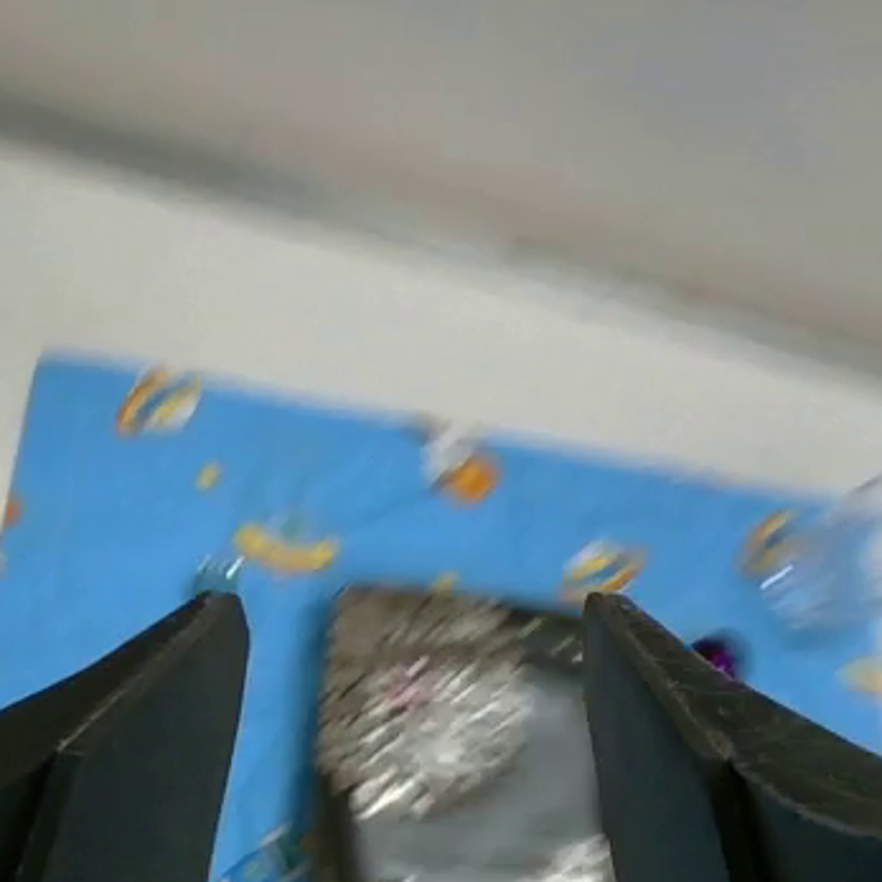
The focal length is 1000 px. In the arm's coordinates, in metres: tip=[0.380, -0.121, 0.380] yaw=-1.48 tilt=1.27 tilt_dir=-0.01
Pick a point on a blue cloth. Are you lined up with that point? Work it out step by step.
Blue cloth: at (130, 499)
Where the gripper would land if lowered vertically: (205, 801)
Error right in the image ≈ -0.051 m
Error up in the image ≈ 0.157 m
Image right, in the arm's axes = (cos(yaw), sin(yaw)) = (cos(-1.48), sin(-1.48)) = (0.091, -0.996)
Image up, in the arm's axes = (-sin(yaw), cos(yaw)) = (0.996, 0.091)
Move = error right × image right + error up × image up = -0.051 × (0.091, -0.996) + 0.157 × (0.996, 0.091) = (0.152, 0.065) m
Target = tip + move = (0.380, -0.121) + (0.152, 0.065) = (0.532, -0.056) m
Length of the move = √(0.152² + 0.065²) = 0.165 m
Lined up (within 0.02 m)? 0.165 ≥ 0.02, so no
